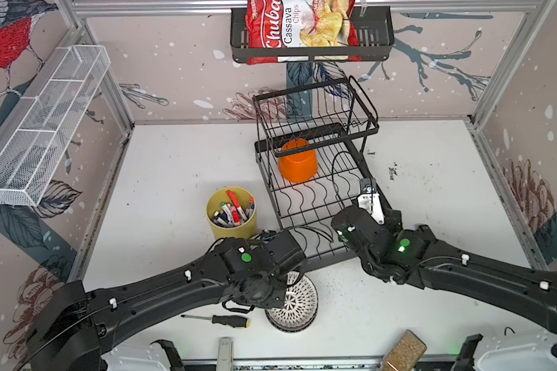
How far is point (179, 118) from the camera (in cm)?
127.1
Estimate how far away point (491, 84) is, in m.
1.159
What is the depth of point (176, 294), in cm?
48.2
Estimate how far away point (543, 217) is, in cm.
97.2
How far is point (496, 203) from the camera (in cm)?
102.9
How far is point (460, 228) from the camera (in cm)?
97.6
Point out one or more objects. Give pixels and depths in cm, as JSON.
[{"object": "yellow black handled screwdriver", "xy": [235, 321], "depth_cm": 81.6}]
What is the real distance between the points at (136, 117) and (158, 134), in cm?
11.6
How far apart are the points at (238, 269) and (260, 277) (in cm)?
3.7
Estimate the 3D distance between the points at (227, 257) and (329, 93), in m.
0.779
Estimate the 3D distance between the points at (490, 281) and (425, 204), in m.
0.554
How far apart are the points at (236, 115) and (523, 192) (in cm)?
90.7
